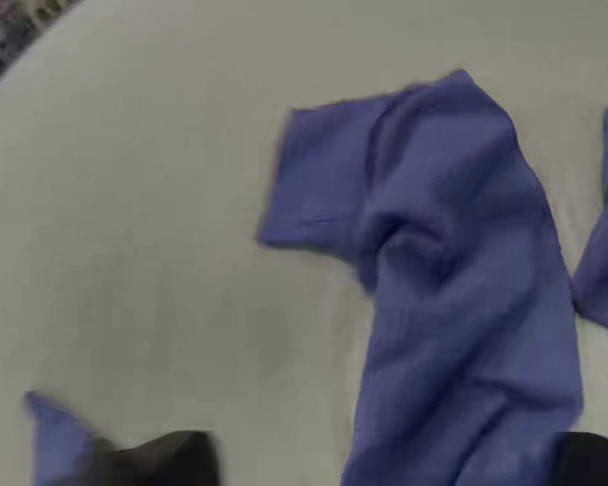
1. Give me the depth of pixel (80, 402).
Roughly 20.5 cm.
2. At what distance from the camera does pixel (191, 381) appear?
I'd estimate 17.6 cm.
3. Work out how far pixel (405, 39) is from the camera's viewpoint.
About 20.3 cm from the camera.
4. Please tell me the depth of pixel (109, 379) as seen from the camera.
It's 20.1 cm away.
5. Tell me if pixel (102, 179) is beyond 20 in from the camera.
no
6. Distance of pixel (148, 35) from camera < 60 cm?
yes
